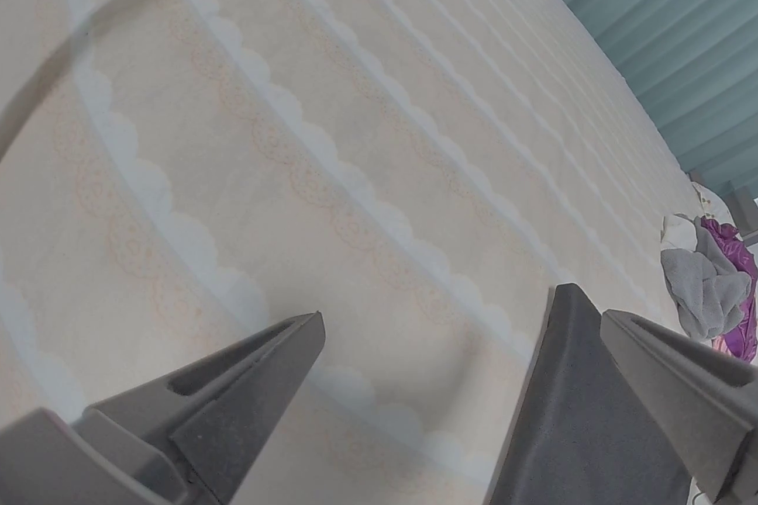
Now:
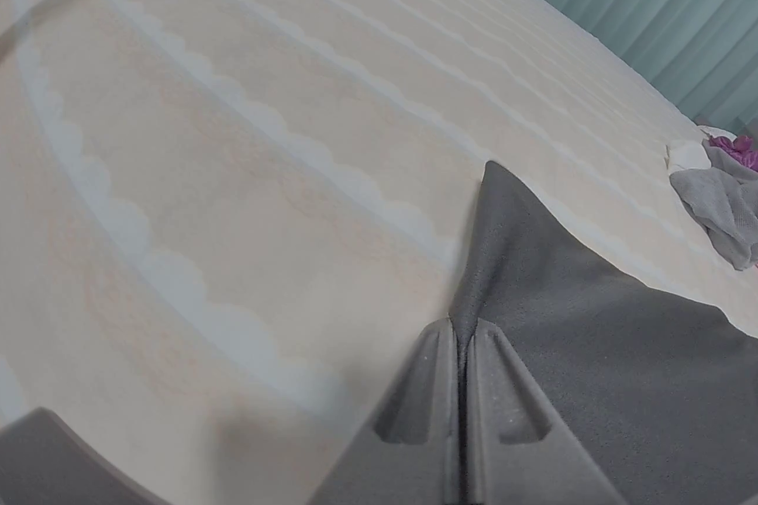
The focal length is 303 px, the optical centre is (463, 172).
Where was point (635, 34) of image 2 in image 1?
[656, 80]
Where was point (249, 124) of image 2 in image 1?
[384, 229]
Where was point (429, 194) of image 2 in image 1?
[510, 294]
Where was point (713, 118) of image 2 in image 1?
[707, 177]
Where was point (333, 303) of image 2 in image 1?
[457, 389]
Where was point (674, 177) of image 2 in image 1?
[664, 255]
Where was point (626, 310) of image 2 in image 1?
[615, 385]
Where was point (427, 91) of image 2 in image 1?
[507, 179]
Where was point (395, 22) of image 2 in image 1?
[479, 83]
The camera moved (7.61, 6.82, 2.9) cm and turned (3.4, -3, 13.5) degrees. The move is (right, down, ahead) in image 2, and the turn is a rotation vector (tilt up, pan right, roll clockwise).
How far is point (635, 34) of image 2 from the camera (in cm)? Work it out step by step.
In image 1: (656, 80)
Lens distortion: too large to triangulate
Estimated depth ≈ 126.3 cm
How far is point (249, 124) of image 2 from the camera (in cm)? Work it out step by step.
In image 1: (384, 229)
Lens distortion: too large to triangulate
Estimated depth ≈ 12.3 cm
